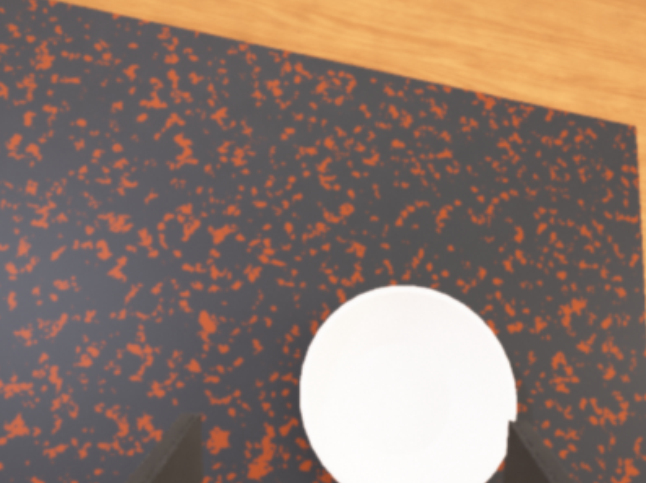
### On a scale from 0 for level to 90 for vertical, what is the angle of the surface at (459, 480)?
58°.

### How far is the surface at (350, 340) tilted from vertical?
46°.

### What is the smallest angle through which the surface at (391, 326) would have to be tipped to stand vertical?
48°.

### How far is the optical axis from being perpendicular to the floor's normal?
67°.

